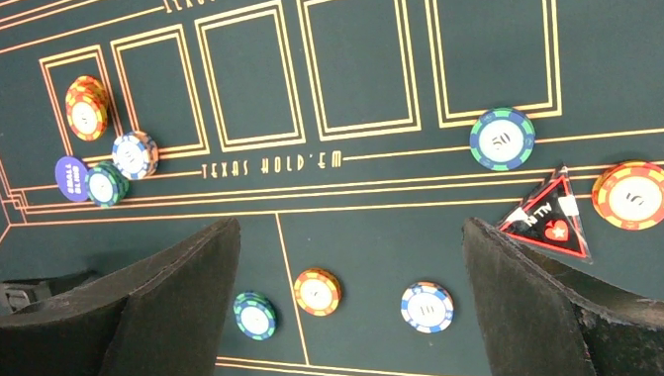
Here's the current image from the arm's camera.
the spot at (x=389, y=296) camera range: 35 cm
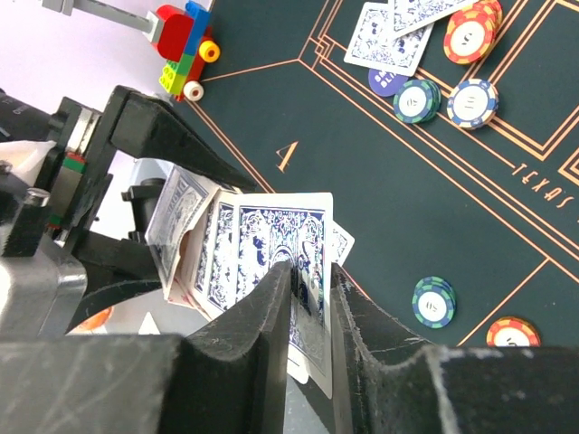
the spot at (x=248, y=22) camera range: 54 cm
